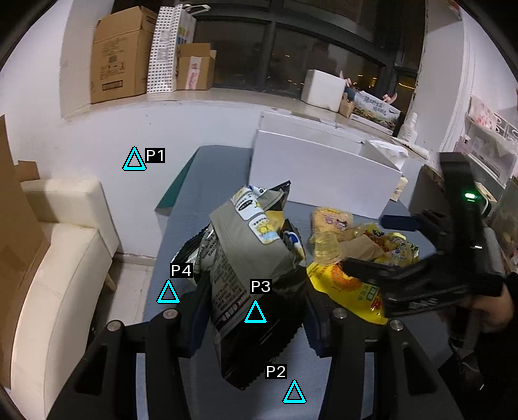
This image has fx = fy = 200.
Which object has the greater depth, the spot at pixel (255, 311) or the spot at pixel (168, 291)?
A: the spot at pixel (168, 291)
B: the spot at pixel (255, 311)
A: the spot at pixel (168, 291)

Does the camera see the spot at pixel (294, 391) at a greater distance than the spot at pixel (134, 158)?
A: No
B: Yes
A: No

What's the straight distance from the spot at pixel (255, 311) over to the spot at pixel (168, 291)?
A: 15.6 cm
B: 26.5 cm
A: 15.6 cm

